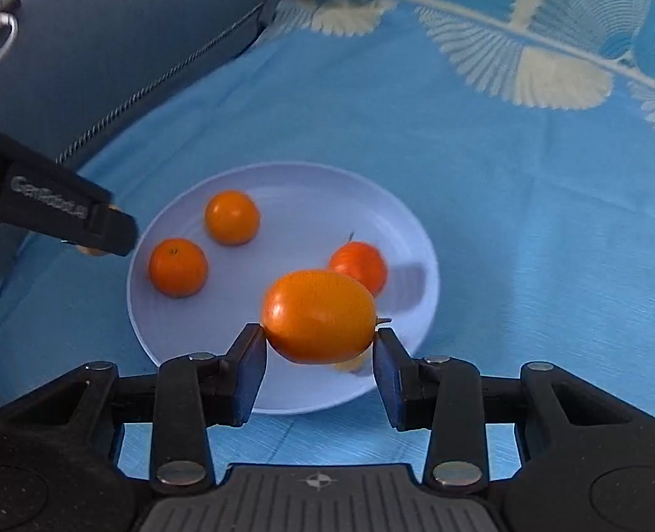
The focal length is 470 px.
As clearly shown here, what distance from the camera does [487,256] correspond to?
32.7 cm

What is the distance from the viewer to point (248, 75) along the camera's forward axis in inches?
17.93

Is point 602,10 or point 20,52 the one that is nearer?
point 20,52

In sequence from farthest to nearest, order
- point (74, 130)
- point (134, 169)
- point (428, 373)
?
point (134, 169), point (74, 130), point (428, 373)

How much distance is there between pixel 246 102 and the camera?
43.5 cm

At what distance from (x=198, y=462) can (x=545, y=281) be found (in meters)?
0.30

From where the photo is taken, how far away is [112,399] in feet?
0.27

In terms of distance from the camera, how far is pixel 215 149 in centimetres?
39.5

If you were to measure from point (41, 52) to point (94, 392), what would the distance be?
33.1 centimetres

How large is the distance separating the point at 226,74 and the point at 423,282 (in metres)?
0.30

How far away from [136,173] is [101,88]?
3.28 inches

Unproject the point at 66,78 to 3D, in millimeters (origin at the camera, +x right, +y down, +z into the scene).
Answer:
(-211, -148, 315)

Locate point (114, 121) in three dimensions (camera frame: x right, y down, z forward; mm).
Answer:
(-193, -128, 380)

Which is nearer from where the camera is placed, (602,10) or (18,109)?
(18,109)

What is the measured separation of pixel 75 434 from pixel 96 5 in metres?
0.40

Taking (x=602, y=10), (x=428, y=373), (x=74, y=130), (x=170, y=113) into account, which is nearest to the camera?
(x=428, y=373)

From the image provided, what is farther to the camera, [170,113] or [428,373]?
[170,113]

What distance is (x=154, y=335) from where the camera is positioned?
0.877ft

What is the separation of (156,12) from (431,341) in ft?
1.24

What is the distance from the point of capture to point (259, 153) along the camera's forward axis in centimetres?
39.1

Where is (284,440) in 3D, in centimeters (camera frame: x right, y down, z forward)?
(-2.3, 9.6, 24.5)

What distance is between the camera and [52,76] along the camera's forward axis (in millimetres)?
301

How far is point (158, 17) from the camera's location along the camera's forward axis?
15.08 inches
